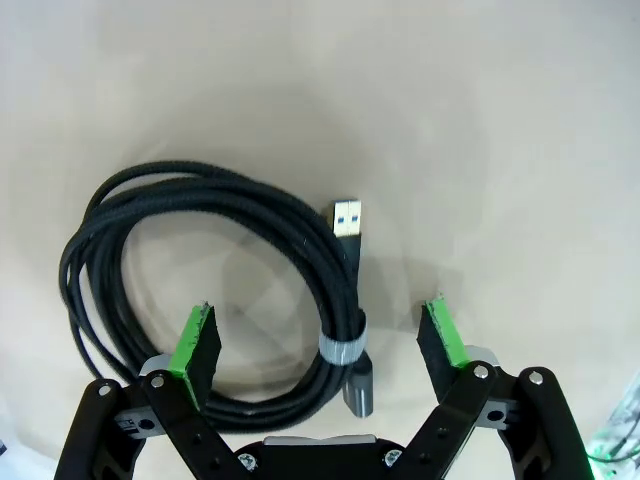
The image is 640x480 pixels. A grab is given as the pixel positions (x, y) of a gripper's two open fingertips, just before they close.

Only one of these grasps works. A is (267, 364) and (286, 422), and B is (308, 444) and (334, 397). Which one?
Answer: A

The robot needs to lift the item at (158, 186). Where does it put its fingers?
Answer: [[284, 347], [393, 398]]

